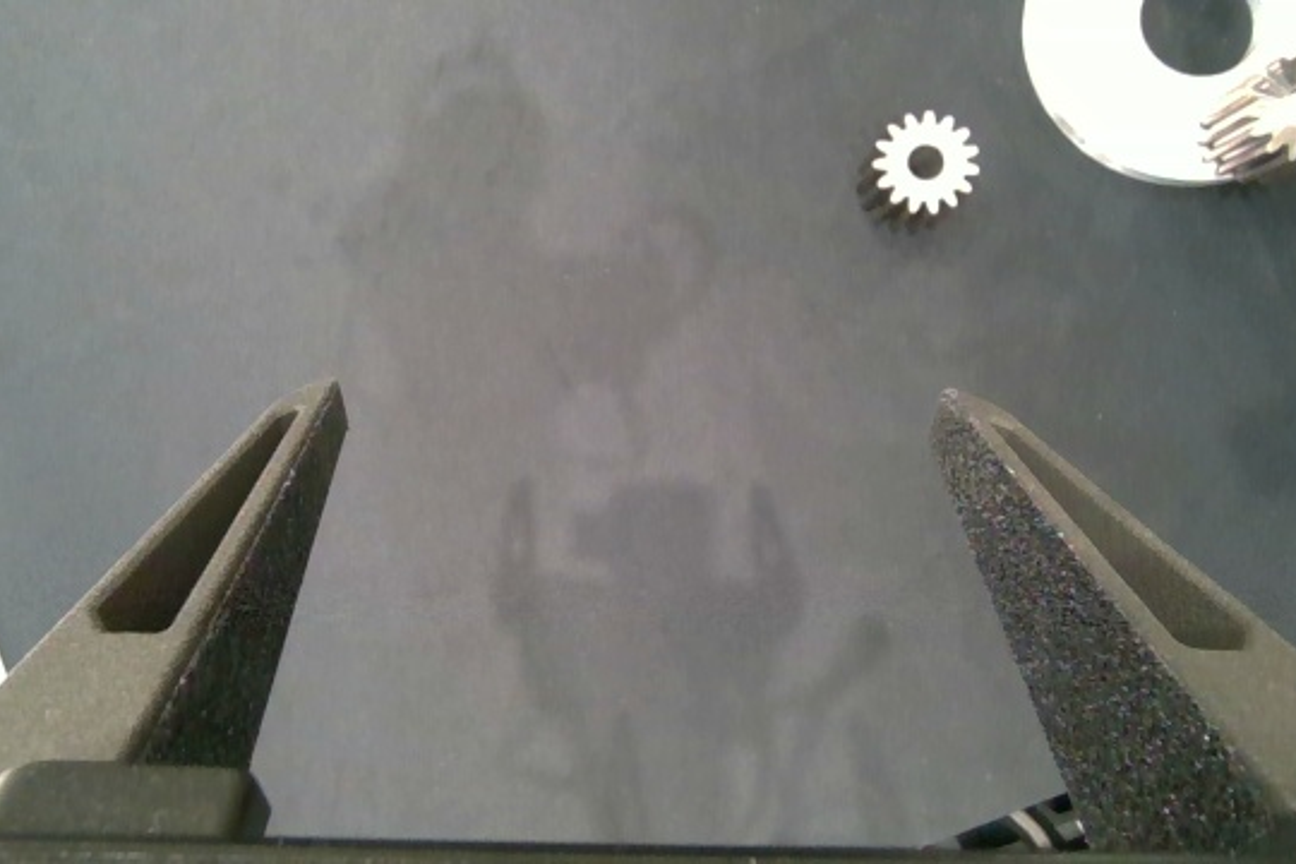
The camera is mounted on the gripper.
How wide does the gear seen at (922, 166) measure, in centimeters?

Approximately 4.1 cm.

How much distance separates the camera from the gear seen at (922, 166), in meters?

About 0.328 m.

